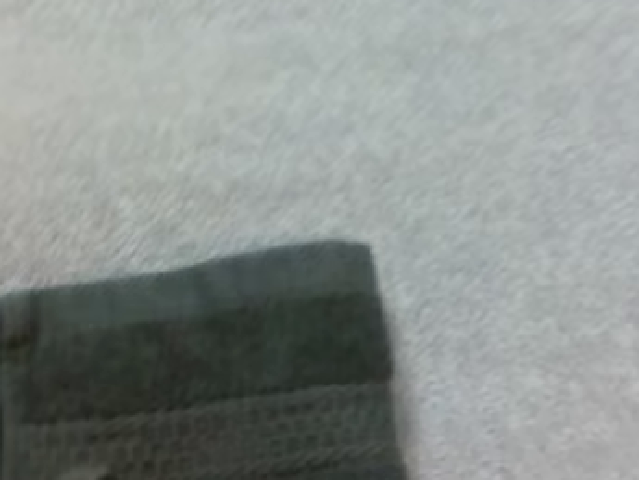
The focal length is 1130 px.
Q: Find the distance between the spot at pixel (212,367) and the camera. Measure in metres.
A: 0.363
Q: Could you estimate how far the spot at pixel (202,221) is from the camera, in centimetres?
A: 40.1
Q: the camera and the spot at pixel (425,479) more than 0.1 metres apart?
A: yes
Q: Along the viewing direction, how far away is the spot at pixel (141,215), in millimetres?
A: 404
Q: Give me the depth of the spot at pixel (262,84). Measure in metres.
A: 0.416
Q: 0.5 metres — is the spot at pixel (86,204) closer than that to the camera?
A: yes
